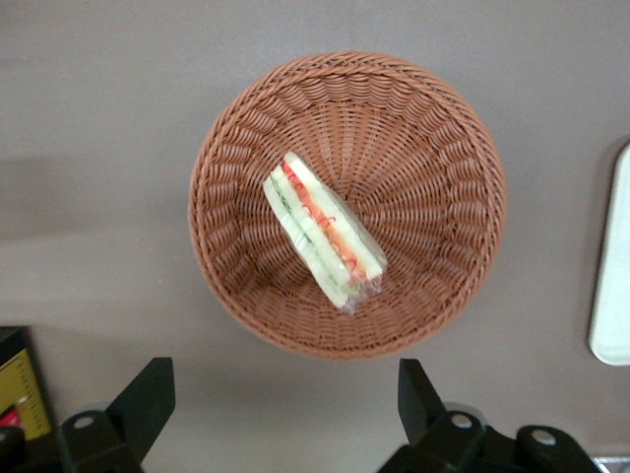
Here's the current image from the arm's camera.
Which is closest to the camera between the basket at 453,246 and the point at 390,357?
The basket at 453,246, I think.
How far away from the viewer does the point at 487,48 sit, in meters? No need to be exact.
Estimated at 0.36 m.
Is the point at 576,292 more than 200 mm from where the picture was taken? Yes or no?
yes
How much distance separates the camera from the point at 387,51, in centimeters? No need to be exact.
Looks like 36 cm.
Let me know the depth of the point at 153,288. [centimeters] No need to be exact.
The point at 153,288 sits about 44 cm away.
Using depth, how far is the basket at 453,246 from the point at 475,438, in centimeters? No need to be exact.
Best guess: 31 cm.
